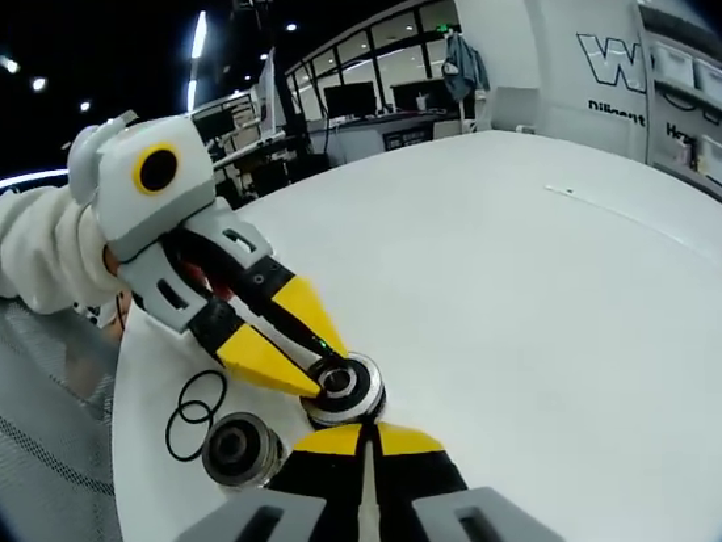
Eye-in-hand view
the surface at (188,88) distance from lens:
3322 millimetres
the surface at (268,412) depth value:
134 millimetres
further back: the surface at (219,492) or the surface at (217,99):
the surface at (217,99)
depth at the surface at (465,75):
1703 millimetres
the surface at (152,235) camera range:
114 millimetres
estimated depth of the surface at (546,395):
106 millimetres
